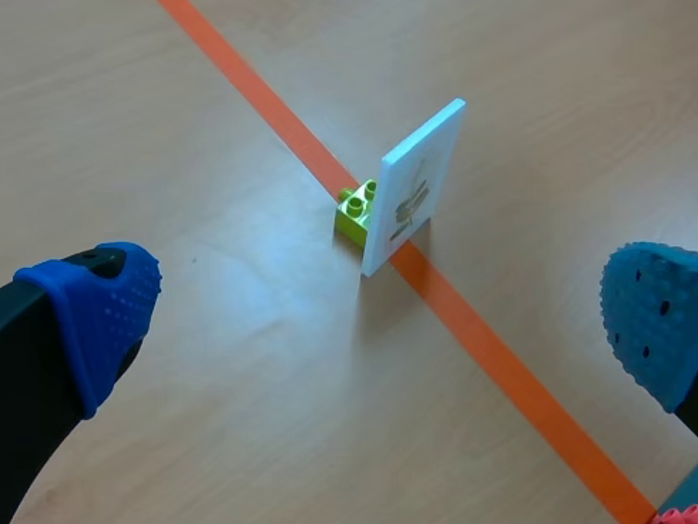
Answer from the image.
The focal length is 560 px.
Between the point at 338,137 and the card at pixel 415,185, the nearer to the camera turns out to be the card at pixel 415,185.
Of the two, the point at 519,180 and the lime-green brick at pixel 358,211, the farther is the point at 519,180.
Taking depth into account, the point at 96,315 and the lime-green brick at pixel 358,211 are 22.7 cm apart.
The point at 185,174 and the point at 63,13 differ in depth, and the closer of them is the point at 185,174.
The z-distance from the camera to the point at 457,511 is 26.0 cm.
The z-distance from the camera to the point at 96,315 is 9.1 cm.
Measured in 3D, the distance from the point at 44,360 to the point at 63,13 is 39.2 cm.
